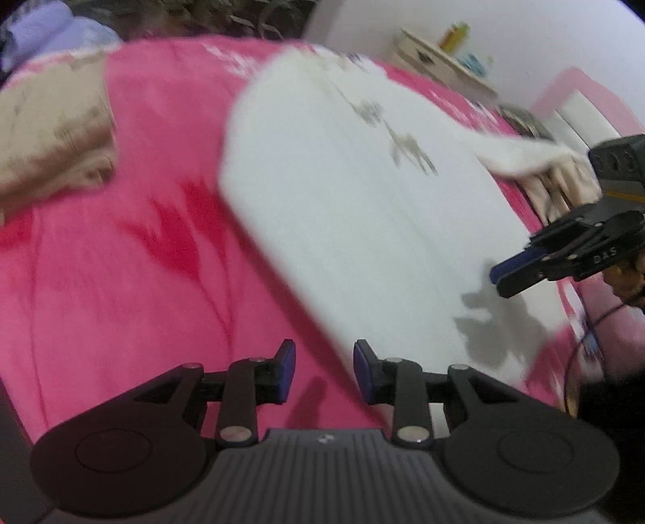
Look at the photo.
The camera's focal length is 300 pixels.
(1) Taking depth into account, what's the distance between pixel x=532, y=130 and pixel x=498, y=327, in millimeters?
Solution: 1095 mm
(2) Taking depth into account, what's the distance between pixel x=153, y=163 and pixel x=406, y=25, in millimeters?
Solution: 1801 mm
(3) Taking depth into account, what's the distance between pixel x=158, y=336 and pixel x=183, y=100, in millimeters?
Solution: 268 mm
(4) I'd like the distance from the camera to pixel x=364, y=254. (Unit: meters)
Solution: 0.262 m
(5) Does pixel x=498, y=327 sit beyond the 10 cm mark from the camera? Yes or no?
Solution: yes
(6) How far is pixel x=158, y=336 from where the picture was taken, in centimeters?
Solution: 16.3 cm
